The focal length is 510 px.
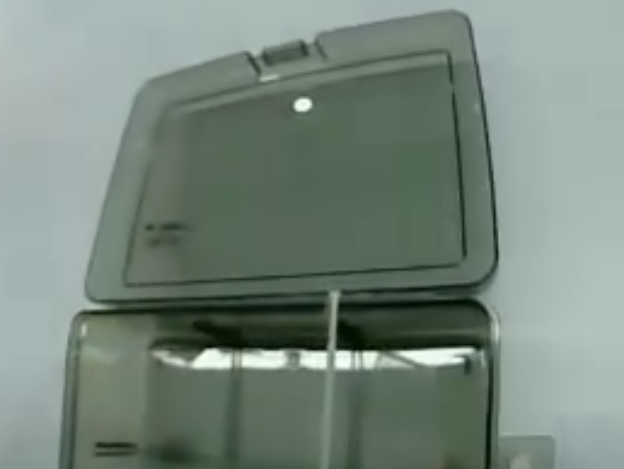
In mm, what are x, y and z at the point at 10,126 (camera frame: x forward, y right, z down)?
(350, -238, -89)

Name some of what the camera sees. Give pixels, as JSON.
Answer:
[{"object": "clear divider", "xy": [327, 380]}]

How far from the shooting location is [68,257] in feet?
0.889

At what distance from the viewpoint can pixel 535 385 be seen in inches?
6.35

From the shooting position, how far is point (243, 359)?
0.206 metres

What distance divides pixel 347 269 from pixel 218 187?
0.230ft

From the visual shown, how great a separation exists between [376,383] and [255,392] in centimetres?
5.1

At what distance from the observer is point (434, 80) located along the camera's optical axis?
0.190m

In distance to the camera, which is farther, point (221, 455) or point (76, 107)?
point (76, 107)

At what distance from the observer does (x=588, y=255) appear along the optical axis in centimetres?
16.8

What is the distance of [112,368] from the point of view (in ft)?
0.660

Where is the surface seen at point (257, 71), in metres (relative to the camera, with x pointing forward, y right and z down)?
(0.222, -0.025, -0.074)

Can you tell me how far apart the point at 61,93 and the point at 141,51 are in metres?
0.076

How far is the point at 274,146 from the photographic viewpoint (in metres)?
0.209

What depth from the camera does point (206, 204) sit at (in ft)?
0.686

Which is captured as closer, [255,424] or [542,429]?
[542,429]

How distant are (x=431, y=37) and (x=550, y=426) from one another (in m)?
0.154

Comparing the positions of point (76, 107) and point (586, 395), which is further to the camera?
point (76, 107)
